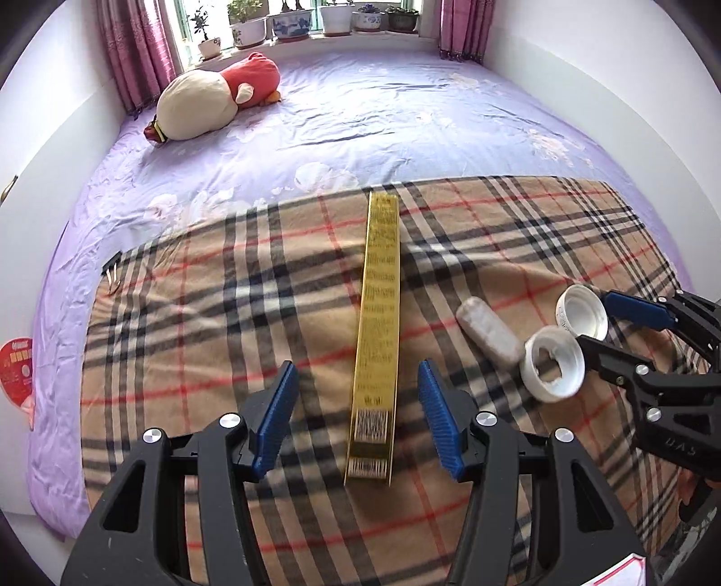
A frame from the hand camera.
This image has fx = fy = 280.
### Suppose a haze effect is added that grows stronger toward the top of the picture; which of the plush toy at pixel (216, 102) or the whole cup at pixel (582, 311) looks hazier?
The plush toy

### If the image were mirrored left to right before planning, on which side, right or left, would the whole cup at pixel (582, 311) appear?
Left

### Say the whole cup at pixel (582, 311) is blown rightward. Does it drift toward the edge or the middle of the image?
The edge

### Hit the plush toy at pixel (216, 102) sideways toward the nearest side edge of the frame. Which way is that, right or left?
Left

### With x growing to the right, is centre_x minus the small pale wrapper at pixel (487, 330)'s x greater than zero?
No

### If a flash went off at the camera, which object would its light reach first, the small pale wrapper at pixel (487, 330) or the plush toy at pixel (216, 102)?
The small pale wrapper

